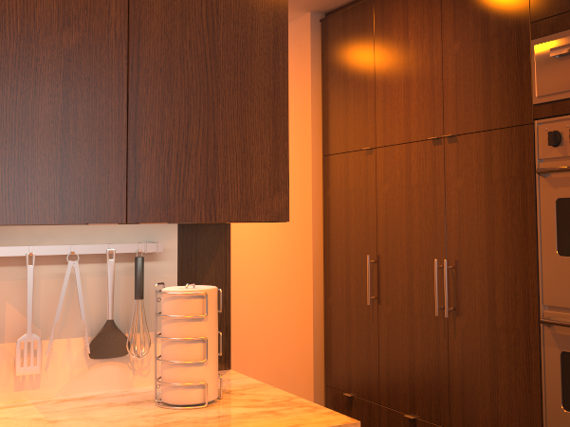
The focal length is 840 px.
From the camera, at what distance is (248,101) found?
7.38ft

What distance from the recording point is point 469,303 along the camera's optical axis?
3612 millimetres

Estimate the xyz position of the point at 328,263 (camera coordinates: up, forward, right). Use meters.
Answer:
(-0.28, 4.78, 0.25)

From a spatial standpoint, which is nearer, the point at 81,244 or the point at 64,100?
the point at 64,100

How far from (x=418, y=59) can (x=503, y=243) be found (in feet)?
3.43

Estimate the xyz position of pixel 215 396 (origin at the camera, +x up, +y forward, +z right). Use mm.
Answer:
(-462, 2191, -173)

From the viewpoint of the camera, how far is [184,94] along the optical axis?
2.17 meters

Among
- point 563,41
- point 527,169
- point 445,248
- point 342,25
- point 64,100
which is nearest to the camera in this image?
point 64,100

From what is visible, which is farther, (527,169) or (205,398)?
(527,169)

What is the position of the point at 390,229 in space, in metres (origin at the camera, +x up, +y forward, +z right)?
(-0.08, 4.19, 0.53)

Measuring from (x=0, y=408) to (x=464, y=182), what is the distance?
7.08 feet

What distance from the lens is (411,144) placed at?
401 centimetres

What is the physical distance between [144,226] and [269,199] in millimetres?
402

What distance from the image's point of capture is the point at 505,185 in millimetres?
3389

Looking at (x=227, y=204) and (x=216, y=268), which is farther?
(x=216, y=268)

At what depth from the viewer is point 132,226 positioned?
242 cm

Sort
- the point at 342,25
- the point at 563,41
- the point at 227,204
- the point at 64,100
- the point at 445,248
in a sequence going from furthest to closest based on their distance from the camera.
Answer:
the point at 342,25
the point at 445,248
the point at 563,41
the point at 227,204
the point at 64,100

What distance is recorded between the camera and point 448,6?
372 cm

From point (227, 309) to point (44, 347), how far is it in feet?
1.92

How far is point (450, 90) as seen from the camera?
3718 mm

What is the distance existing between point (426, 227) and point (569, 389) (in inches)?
42.7

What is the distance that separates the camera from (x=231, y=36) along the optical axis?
2.23m

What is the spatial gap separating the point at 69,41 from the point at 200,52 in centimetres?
33
